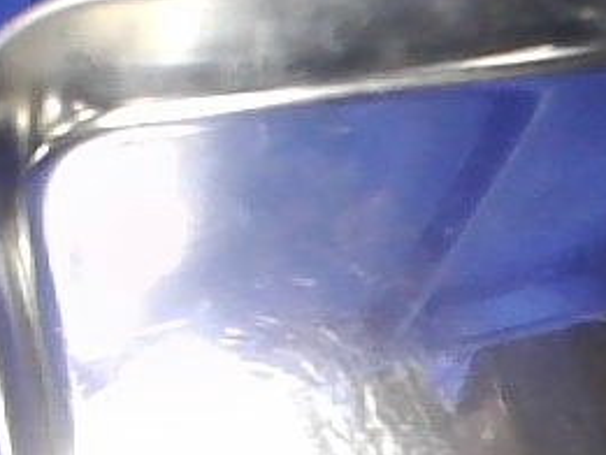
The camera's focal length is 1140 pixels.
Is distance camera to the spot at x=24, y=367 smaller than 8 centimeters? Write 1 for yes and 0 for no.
0
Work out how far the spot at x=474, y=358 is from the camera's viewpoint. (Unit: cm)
26.5 centimeters
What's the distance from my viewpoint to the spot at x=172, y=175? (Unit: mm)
231 millimeters
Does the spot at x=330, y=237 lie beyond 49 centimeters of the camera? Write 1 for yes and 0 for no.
0
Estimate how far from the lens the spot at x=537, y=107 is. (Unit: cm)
24.9 centimeters
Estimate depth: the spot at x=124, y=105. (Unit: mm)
221 millimeters
